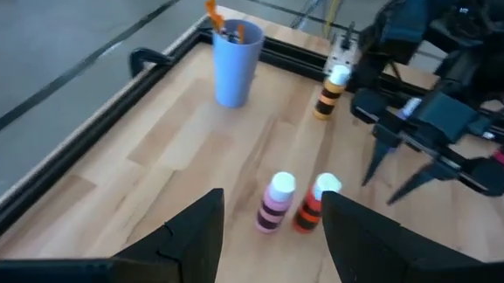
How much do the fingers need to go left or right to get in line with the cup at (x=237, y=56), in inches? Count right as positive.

-1

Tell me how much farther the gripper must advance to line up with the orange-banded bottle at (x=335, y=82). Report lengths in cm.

38

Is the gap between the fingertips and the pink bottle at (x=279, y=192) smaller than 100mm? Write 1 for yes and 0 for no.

0

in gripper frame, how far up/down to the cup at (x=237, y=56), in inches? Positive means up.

+2

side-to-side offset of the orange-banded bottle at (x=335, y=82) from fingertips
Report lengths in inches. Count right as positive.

+5

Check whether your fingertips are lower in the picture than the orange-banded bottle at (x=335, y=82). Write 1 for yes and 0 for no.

1

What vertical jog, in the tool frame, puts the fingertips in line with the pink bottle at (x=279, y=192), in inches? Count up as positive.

-3

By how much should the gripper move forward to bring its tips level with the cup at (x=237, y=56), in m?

0.34

